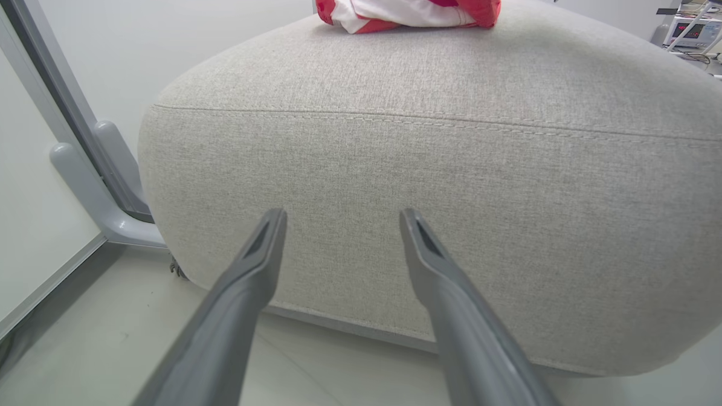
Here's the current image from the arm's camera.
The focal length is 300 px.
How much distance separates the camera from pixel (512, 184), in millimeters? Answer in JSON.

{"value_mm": 188}

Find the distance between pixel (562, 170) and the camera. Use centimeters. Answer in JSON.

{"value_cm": 18.0}

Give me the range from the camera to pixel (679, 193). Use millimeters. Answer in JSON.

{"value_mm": 169}

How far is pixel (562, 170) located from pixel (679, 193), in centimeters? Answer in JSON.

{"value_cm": 6.7}

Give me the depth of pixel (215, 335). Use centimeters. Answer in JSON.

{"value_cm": 6.1}

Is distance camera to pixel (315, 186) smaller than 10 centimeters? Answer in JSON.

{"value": false}

